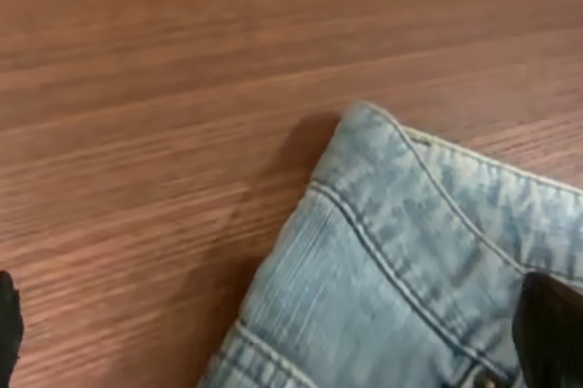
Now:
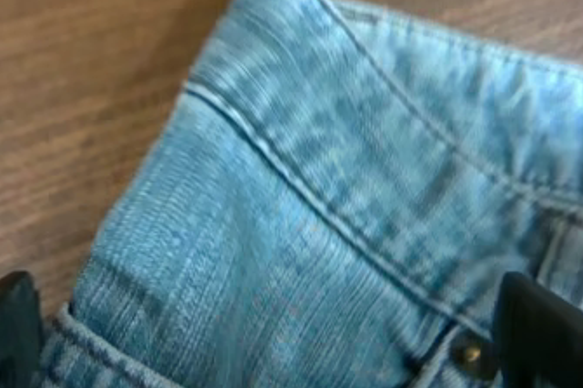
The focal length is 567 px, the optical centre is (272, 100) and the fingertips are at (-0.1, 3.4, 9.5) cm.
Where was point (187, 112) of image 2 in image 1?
[316, 202]
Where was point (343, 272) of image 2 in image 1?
[403, 320]
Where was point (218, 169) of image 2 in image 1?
[335, 242]
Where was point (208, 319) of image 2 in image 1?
[323, 342]
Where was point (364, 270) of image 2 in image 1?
[417, 320]
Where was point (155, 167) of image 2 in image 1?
[296, 237]
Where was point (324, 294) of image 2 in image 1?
[390, 335]
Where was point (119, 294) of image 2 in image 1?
[271, 318]
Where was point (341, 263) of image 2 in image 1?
[403, 314]
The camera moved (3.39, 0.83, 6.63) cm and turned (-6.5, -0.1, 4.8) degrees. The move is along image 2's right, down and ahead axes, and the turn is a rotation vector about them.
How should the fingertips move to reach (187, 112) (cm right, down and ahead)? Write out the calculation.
In image 1: (316, 202)
Lens distortion: small
With the camera's turn undone = (316, 202) rotated by (6.5, 0.1, -4.8) degrees = (322, 133)
Parallax in x = 322 - 187 = 135 px
Pixels from centre = 322 - 272 = 50 px
Depth = (focal length * move right - pixels from centre * move ahead) / parallax = (567 * 3.39 - 50 * 6.63) / 135 = (1922.13 - 331.5) / 135 = 1590.63 / 135 = 11.8 cm
Right of the camera = (x - centre x) * depth / focal length = (187 - 272) * 11.8 / 567 = -1.8 cm
Down from the camera = (y - centre y) * depth / focal length = (112 - 100) * 11.8 / 567 = 0.2 cm
From the fingertips = (right, down, depth) - fingertips = (-1.8, 0.2, 11.8) - (-0.1, 3.4, 9.5) = (-1.7, -3.2, 2.3) cm
Would closing now pinch that exact spot? no
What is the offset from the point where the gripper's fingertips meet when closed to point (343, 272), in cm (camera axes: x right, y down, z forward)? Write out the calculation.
In image 1: (403, 320)
Lens distortion: small
With the camera's turn undone = (403, 320) rotated by (6.5, 0.1, -4.8) degrees = (414, 238)
Parallax in x = 414 - 343 = 71 px
Pixels from centre = 414 - 272 = 142 px
Depth = (focal length * move right - pixels from centre * move ahead) / parallax = (567 * 3.39 - 142 * 6.63) / 71 = (1922.13 - 941.46) / 71 = 980.67 / 71 = 13.8 cm
Right of the camera = (x - centre x) * depth / focal length = (343 - 272) * 13.8 / 567 = 1.7 cm
Down from the camera = (y - centre y) * depth / focal length = (272 - 100) * 13.8 / 567 = 4.2 cm
From the fingertips = (right, down, depth) - fingertips = (1.7, 4.2, 13.8) - (-0.1, 3.4, 9.5) = (1.8, 0.8, 4.3) cm
Would closing now pinch that exact spot? no
